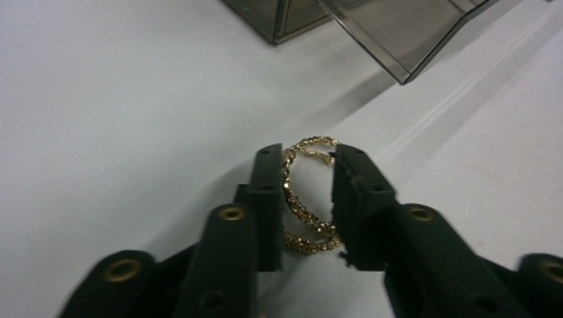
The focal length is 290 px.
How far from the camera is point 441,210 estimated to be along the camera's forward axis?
124mm

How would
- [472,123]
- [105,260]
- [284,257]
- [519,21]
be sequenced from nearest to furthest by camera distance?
[105,260], [284,257], [472,123], [519,21]

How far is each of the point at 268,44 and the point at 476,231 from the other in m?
0.133

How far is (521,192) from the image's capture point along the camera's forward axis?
135 millimetres

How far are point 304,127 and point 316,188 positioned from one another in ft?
0.100

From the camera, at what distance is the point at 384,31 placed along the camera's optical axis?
0.344ft

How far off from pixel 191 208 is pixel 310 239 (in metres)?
0.046

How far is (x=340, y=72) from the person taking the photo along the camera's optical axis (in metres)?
0.154

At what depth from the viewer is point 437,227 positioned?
65mm

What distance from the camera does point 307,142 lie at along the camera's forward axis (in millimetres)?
127

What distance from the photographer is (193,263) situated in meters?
0.055

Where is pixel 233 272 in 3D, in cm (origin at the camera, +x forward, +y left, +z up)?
(5.3, 0.9, -2.1)

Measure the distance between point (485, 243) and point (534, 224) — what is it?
2.9 centimetres

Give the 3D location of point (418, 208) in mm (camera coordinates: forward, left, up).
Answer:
(71, -34, -12)

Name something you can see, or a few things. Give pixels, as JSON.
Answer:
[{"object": "gold chain bracelet", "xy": [306, 199]}]

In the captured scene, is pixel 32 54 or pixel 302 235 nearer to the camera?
pixel 302 235

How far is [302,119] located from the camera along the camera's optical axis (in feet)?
0.443
